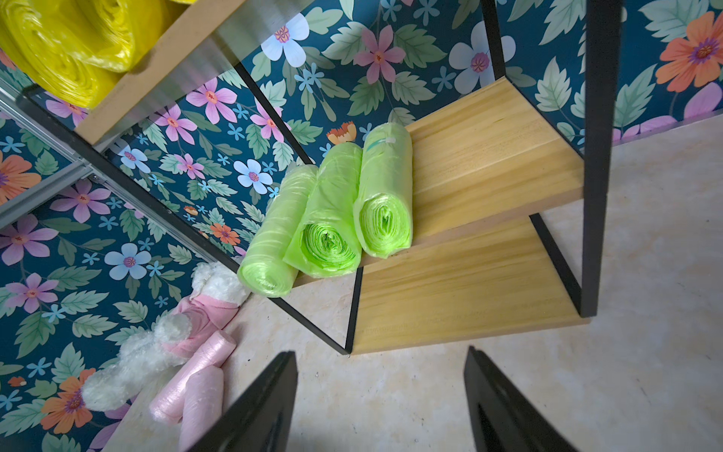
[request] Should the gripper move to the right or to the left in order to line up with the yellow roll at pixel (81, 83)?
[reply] left
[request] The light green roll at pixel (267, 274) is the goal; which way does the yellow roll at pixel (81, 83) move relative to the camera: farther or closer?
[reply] farther
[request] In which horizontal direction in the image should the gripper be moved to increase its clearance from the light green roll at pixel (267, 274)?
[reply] right
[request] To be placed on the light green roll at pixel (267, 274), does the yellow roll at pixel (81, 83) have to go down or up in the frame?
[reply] down
